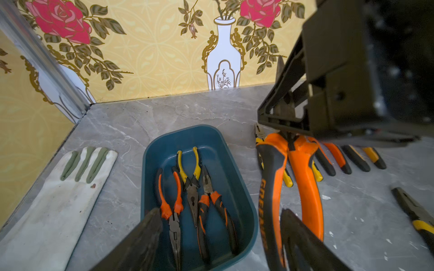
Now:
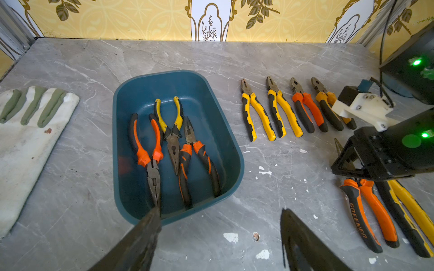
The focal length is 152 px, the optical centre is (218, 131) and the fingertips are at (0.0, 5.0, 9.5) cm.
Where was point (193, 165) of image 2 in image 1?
[210, 216]
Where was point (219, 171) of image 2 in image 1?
[236, 223]
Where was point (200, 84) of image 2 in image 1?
[215, 134]
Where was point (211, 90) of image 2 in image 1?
[224, 142]
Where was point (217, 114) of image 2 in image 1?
[230, 163]
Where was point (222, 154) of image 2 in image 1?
[237, 203]
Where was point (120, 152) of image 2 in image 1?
[147, 205]
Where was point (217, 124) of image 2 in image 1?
[231, 172]
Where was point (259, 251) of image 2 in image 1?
out of view
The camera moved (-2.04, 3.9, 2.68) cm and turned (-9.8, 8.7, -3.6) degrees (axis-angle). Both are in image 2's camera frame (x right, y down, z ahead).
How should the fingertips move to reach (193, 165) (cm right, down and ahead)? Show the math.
Same point in image 1: (210, 216)
Lens distortion: small, but non-square pixels can throw off triangulation
Depth by eye ≈ 26.6 cm
Right of the camera ≈ -4.4 cm
Down from the camera ≈ 5.6 cm
Offset = (right, down, depth) - fingertips = (-4.4, 5.6, 26.6) - (0.0, 5.0, 9.5) = (-4.4, 0.6, 17.1) cm
Between the fingers? no
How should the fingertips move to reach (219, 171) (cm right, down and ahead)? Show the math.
Same point in image 1: (236, 223)
Lens distortion: small, but non-square pixels can throw off triangulation
Depth by eye ≈ 26.2 cm
Right of the camera ≈ 0.3 cm
Down from the camera ≈ 6.5 cm
Offset = (right, down, depth) - fingertips = (0.3, 6.5, 26.2) - (0.0, 5.0, 9.5) = (0.3, 1.5, 16.7) cm
Between the fingers? no
